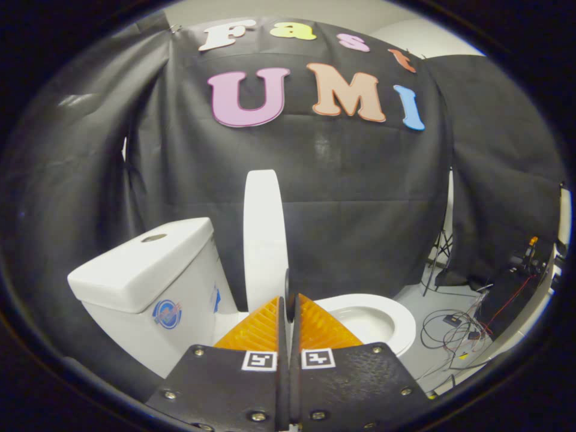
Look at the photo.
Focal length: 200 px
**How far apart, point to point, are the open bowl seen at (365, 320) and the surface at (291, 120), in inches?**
My estimate is 31.9 in.

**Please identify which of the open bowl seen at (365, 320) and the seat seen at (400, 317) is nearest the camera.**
the seat

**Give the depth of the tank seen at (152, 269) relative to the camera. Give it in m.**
It's roughly 0.161 m from the lens.

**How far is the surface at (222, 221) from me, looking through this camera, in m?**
Its depth is about 0.688 m.

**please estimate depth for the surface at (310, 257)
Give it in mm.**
Depth: 758 mm.

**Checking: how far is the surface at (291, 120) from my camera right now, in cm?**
About 65.8 cm from the camera.

